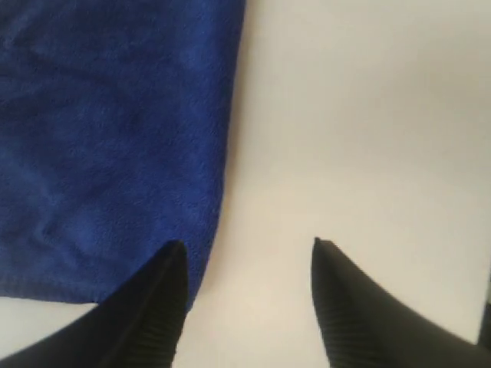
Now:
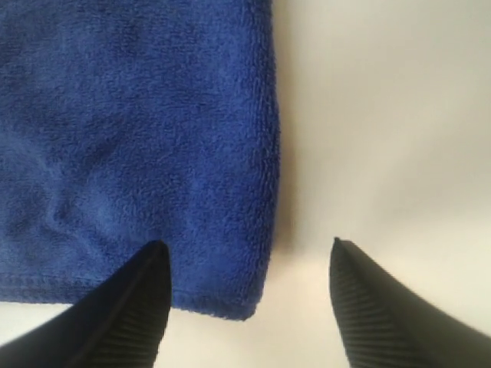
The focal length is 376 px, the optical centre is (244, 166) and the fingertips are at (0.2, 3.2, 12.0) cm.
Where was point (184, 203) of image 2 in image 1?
[148, 236]
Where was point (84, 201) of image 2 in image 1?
[70, 224]
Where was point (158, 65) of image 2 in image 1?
[148, 143]
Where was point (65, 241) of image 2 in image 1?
[47, 251]
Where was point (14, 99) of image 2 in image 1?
[34, 143]
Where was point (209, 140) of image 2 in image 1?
[175, 196]
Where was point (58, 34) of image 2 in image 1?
[79, 106]
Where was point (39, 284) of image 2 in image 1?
[18, 282]
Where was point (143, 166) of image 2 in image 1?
[123, 206]
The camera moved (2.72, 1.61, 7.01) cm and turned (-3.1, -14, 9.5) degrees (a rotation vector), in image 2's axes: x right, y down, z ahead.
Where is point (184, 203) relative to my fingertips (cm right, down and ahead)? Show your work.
Same point in image 1: (148, 236)
Lens distortion: small
Corrected for the turn = (148, 236) rotated by (3.1, 14, -9.5) degrees = (253, 220)
Disparity in x = 253 − 184 = 69 px
Pixels from centre = 253 − 244 = 9 px
Depth = (focal length × move right − pixels from centre × move ahead) ÷ disparity = (376 × 2.72 − 9 × 7.01) ÷ 69 = (1022.72 − 63.09) ÷ 69 = 959.63 ÷ 69 = 13.9 cm
Right of the camera = (x − centre x) × depth ÷ focal length = (184 − 244) × 13.9 ÷ 376 = -2.2 cm
Down from the camera = (y − centre y) × depth ÷ focal length = (203 − 166) × 13.9 ÷ 376 = 1.4 cm
From the fingertips = (right, down, depth) − fingertips = (-2.2, 1.4, 13.9) − (0.2, 3.2, 12.0) = (-2.4, -1.8, 1.9) cm
Would closing now pinch that exact spot? no
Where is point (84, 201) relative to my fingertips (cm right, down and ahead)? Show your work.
Same point in image 1: (70, 224)
Lens distortion: small
Corrected for the turn = (70, 224) rotated by (3.1, 14, -9.5) degrees = (182, 218)
Disparity in x = 182 − 84 = 98 px
Pixels from centre = 182 − 244 = -62 px
Depth = (focal length × move right − pixels from centre × move ahead) ÷ disparity = (376 × 2.72 − (-62) × 7.01) ÷ 98 = (1022.72 − (-434.62)) ÷ 98 = 1457.34 ÷ 98 = 14.9 cm
Right of the camera = (x − centre x) × depth ÷ focal length = (84 − 244) × 14.9 ÷ 376 = -6.3 cm
Down from the camera = (y − centre y) × depth ÷ focal length = (201 − 166) × 14.9 ÷ 376 = 1.4 cm
From the fingertips = (right, down, depth) − fingertips = (-6.3, 1.4, 14.9) − (0.2, 3.2, 12.0) = (-6.5, -1.8, 2.9) cm
Would closing now pinch that exact spot? no
